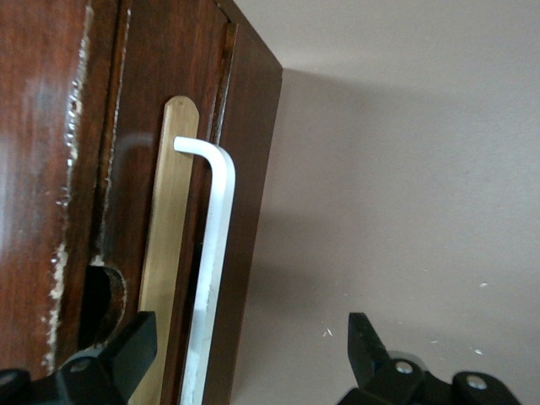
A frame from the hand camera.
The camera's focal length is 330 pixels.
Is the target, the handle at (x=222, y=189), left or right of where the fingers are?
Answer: Left
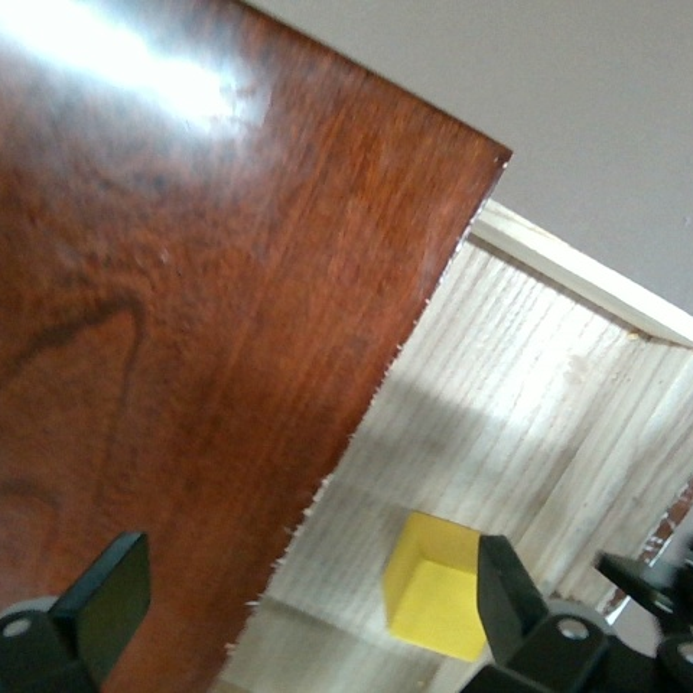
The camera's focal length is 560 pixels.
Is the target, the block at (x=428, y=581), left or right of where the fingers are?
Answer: Right
